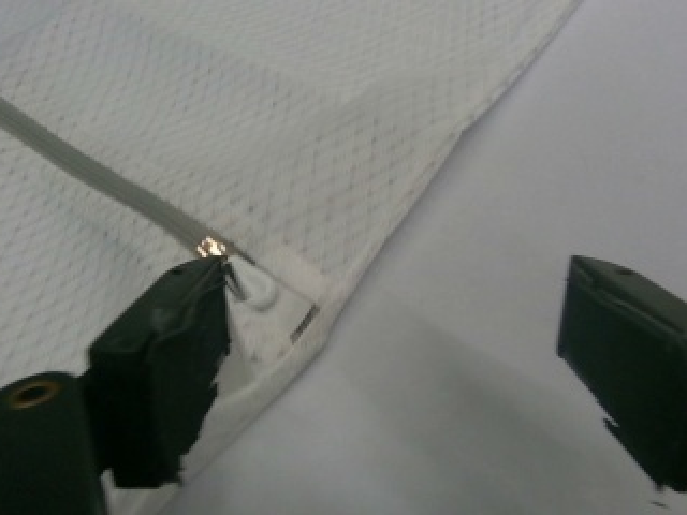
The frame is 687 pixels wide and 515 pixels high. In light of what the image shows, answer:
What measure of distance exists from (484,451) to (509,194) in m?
0.087

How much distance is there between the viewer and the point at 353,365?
0.142m

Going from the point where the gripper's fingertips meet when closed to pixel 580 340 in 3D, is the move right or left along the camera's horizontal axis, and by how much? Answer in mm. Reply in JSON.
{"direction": "right", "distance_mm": 33}

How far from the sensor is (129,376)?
0.067 meters

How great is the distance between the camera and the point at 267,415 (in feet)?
0.451

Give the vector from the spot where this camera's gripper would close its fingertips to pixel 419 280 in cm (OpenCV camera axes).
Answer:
(1.4, 0.1, 4.0)

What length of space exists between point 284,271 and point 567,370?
0.302ft

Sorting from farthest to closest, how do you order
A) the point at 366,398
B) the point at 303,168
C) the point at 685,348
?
the point at 303,168
the point at 366,398
the point at 685,348

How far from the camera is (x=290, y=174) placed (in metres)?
0.172

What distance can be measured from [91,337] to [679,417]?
0.506 feet

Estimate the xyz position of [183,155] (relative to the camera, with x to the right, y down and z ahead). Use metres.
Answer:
(-0.062, -0.040, 0.182)

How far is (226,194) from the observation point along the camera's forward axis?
0.169 meters

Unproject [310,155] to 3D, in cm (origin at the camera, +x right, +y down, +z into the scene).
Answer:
(-1.2, -3.8, 17.6)

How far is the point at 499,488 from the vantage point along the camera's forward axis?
0.125m

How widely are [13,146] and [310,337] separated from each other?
6.02 inches

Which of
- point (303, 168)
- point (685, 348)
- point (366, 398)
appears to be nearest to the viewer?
point (685, 348)

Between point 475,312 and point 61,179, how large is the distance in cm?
16.4

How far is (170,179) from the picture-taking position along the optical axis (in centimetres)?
17.6

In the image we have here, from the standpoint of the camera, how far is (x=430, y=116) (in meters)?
0.178

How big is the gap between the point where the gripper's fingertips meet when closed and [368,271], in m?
0.043

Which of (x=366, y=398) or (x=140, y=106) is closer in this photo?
(x=366, y=398)

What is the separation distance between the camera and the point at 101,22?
225mm

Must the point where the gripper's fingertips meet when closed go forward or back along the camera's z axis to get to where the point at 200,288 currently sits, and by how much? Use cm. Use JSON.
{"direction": "back", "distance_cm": 2.7}

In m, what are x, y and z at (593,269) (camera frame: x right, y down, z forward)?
(0.046, 0.002, 0.085)

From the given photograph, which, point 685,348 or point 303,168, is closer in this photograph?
point 685,348

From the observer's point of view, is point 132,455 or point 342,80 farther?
point 342,80
